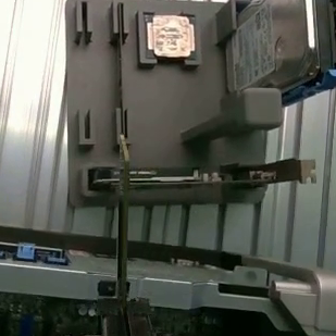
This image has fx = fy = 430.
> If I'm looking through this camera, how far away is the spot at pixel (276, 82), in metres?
0.380m.
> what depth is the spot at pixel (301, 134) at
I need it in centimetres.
50.8cm.
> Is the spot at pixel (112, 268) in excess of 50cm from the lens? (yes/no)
No.
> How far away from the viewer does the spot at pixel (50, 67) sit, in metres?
0.429m.
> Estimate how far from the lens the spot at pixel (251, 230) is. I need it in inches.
18.7in.
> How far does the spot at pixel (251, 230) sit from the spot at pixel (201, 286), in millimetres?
201mm.
